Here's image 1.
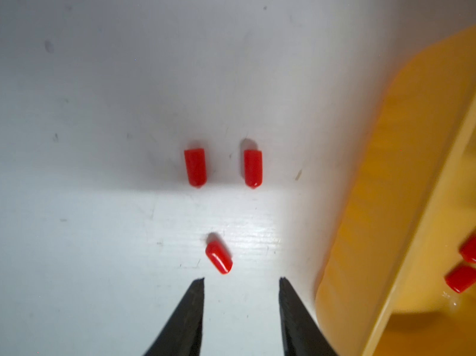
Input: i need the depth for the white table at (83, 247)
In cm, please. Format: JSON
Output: {"answer_cm": 14.2}
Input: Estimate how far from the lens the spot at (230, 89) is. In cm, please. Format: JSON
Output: {"answer_cm": 12.5}
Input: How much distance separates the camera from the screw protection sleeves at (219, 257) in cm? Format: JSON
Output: {"answer_cm": 14.4}
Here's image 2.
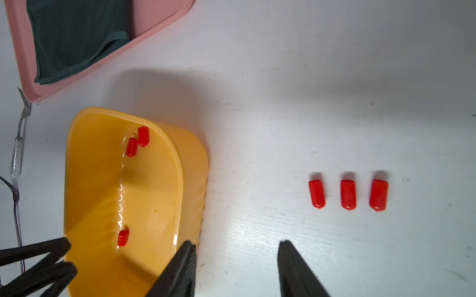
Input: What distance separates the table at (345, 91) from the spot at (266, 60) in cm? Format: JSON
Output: {"answer_cm": 7.7}
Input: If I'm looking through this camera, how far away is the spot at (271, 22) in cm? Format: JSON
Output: {"answer_cm": 18.2}
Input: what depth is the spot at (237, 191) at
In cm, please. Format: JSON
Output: {"answer_cm": 21.3}
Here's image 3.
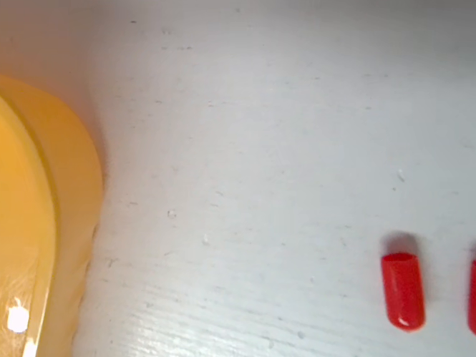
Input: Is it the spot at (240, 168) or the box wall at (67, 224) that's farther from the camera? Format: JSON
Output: {"answer": "spot at (240, 168)"}
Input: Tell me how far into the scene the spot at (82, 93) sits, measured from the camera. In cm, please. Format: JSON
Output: {"answer_cm": 19.8}
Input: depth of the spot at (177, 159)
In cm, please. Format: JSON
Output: {"answer_cm": 19.8}
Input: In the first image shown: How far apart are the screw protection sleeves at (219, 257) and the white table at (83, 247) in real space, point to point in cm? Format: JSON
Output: {"answer_cm": 9.5}
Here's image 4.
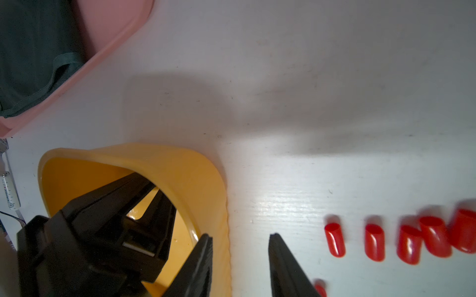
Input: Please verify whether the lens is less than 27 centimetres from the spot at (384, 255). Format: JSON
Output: {"answer": true}
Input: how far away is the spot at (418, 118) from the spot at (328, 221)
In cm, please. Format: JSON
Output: {"answer_cm": 8.7}
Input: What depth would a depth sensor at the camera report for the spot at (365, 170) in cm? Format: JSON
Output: {"answer_cm": 11.6}
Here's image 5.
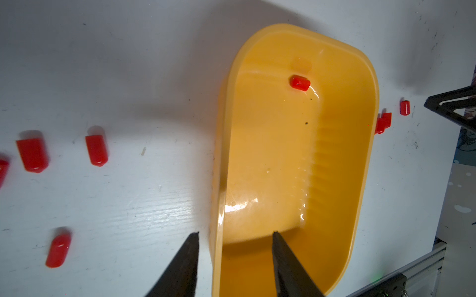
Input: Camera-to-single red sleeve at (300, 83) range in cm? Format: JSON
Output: {"answer_cm": 19.3}
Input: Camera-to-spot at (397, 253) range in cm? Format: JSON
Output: {"answer_cm": 37.0}
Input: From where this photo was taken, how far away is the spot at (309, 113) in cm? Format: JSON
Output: {"answer_cm": 21.3}
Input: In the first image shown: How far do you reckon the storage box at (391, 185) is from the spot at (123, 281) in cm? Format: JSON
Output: {"answer_cm": 18.7}
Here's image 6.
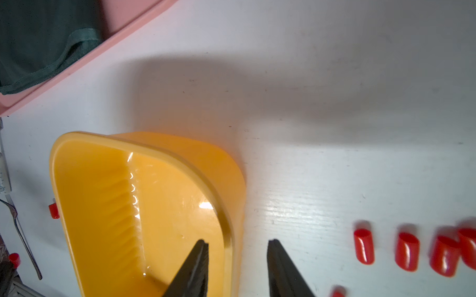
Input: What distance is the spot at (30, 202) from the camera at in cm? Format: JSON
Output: {"answer_cm": 31.7}
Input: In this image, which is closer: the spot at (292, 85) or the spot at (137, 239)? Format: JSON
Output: {"answer": "spot at (292, 85)"}
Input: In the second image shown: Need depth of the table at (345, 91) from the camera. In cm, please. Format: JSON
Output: {"answer_cm": 16.7}
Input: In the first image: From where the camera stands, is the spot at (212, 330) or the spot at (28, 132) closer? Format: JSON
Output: {"answer": "spot at (28, 132)"}
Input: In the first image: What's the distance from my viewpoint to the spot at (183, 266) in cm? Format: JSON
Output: {"answer_cm": 15.2}
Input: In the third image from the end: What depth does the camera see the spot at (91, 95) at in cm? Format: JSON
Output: {"answer_cm": 18.9}
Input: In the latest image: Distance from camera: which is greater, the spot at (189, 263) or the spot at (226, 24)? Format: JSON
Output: {"answer": "spot at (226, 24)"}
